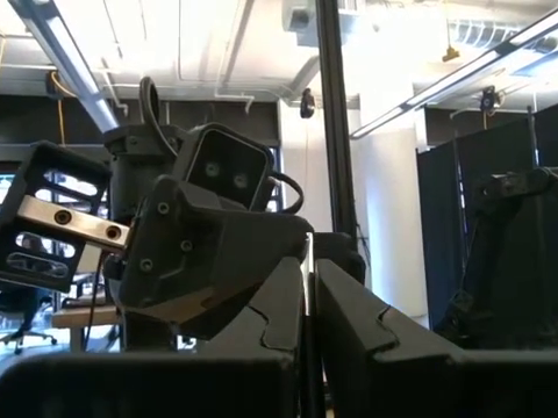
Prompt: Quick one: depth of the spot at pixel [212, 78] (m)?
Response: 4.402 meters

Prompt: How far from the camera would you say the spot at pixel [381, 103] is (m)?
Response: 4.327 meters

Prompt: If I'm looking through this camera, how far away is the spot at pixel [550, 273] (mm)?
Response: 2067 millimeters

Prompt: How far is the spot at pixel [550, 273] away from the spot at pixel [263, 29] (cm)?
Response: 308.6 centimeters

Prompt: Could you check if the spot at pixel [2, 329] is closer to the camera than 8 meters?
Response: yes

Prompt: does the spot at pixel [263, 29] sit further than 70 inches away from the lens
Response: yes

